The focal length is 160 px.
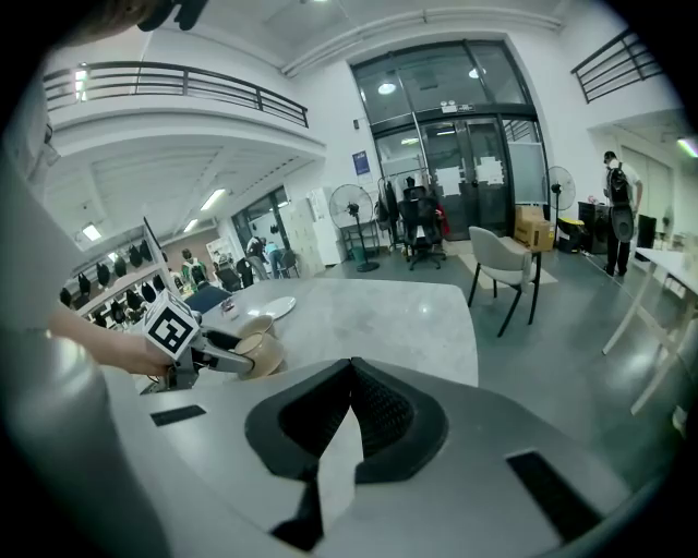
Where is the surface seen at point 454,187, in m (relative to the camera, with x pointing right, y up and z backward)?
(1.925, 1.700, -2.570)

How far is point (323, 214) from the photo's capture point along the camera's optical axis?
3230mm

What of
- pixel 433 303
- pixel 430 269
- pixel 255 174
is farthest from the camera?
pixel 255 174

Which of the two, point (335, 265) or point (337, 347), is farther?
point (335, 265)

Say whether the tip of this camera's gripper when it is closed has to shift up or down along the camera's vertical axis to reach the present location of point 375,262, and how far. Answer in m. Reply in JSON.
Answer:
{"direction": "up", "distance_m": 0.351}

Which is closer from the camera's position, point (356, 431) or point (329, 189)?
point (356, 431)

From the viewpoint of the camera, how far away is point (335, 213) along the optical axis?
9.951 ft

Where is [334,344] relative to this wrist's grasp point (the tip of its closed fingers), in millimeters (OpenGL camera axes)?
(-32, -98, -253)

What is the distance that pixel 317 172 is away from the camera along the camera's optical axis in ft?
10.333

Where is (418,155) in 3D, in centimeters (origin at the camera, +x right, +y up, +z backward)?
(117.9, 218.1, -239.7)

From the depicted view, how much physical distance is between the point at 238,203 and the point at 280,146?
3.046 m

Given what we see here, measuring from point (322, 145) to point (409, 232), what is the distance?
258.9 centimetres

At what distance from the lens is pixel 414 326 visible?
1.139ft

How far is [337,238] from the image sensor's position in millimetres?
3289

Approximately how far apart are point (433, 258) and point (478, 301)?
3.725 feet

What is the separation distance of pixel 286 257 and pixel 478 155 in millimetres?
4450

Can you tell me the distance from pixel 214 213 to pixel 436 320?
20.439ft

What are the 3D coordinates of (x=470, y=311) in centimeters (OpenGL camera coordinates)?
(103.3, -28.3, -123.7)

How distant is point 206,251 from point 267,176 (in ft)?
10.032

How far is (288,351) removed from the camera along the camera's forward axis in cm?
36.8

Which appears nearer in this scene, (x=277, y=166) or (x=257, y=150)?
(x=257, y=150)

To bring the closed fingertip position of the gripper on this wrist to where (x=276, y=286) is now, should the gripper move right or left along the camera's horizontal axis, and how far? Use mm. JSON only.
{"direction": "left", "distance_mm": 398}

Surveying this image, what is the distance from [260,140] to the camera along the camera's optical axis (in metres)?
1.635

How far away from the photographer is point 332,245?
3.342 metres

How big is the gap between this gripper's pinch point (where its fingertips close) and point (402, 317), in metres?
0.310

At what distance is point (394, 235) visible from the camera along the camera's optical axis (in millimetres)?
3419

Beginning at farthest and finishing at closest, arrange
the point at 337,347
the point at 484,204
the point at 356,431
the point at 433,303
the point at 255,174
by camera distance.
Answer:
the point at 255,174
the point at 484,204
the point at 433,303
the point at 337,347
the point at 356,431
